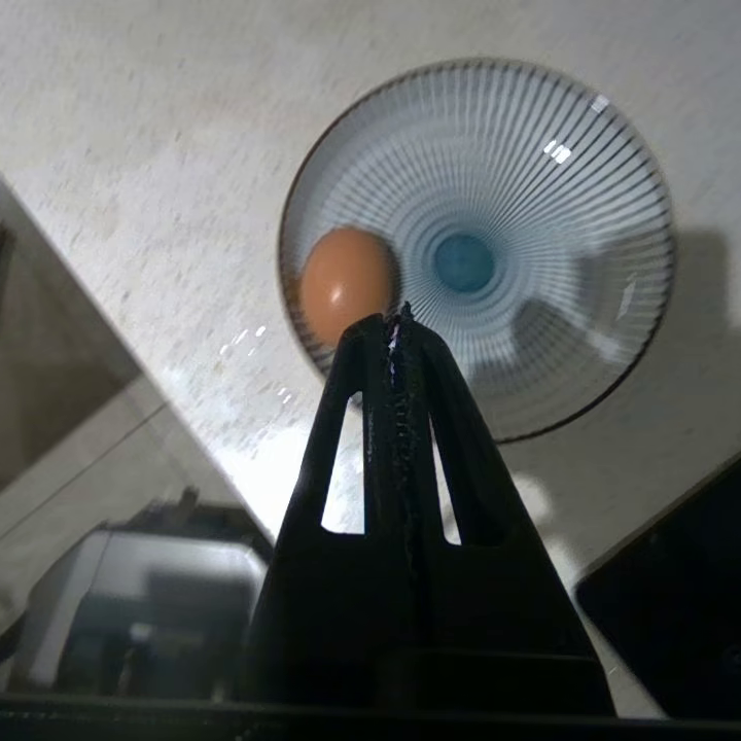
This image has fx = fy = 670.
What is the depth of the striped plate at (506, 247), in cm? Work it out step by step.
True size ≈ 18.3 cm
Opposite edges: (301, 167), (665, 310)
Size in pixels = √((665 - 301)² + (310 - 167)²) = 391 px
Distance from the camera = focal length · true size / size in pixels = 670 · 18.3 / 391 = 31.4 cm
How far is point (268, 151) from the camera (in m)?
0.361
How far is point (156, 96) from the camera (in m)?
0.371
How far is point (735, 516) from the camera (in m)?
0.305
